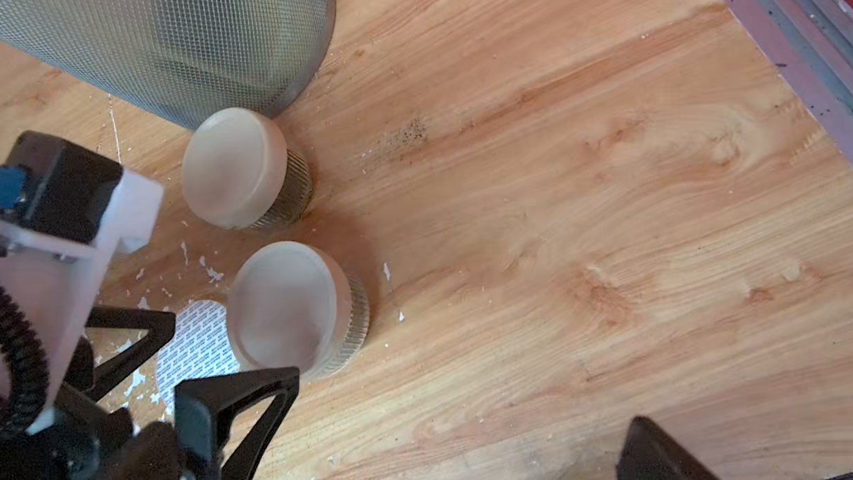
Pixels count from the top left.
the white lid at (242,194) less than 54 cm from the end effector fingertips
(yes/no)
yes
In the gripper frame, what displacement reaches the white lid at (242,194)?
11.6 cm left, 6.8 cm down and 22.8 cm forward
